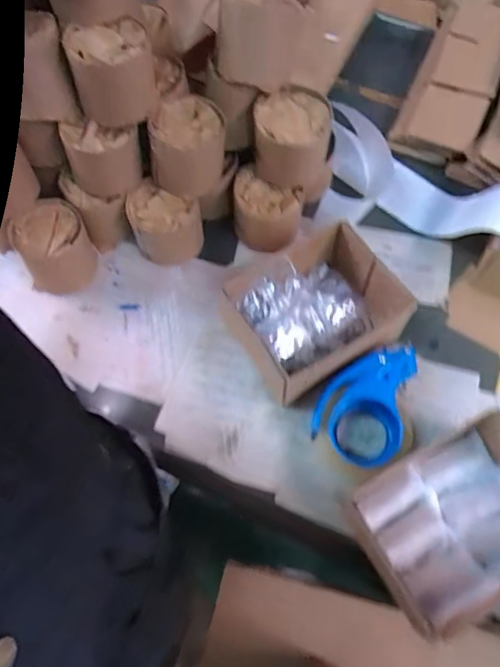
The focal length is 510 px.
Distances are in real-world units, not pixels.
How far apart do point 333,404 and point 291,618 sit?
36.0cm

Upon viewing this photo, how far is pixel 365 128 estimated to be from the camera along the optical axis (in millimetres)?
740

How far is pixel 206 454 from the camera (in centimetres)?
60.4

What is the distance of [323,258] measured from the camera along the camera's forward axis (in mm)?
678

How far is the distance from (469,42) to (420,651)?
2.995ft

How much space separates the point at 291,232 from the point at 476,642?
0.608m

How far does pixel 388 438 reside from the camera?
59.6 cm

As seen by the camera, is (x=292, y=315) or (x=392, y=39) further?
(x=392, y=39)

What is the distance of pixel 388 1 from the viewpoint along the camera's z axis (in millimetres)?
1175

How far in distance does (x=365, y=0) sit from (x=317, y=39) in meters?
0.160

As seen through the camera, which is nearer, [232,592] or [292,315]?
[292,315]

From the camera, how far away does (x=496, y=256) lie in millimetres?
636

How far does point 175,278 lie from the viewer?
27.53 inches

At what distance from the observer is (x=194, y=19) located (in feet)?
2.702

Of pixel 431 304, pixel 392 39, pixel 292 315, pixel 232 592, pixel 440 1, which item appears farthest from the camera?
pixel 440 1

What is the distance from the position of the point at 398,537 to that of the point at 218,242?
461 mm

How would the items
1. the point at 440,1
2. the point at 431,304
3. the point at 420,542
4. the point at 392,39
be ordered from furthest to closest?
1. the point at 440,1
2. the point at 392,39
3. the point at 431,304
4. the point at 420,542

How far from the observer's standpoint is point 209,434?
2.009 feet

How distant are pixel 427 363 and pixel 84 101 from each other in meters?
0.519

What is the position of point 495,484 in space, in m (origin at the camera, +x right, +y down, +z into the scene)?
(0.262, 0.161, 0.543)

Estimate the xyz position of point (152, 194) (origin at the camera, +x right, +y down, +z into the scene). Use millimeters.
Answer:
(-129, -183, 671)

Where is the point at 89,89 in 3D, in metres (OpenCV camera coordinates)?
(-0.177, -0.268, 0.561)

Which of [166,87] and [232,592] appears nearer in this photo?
[166,87]
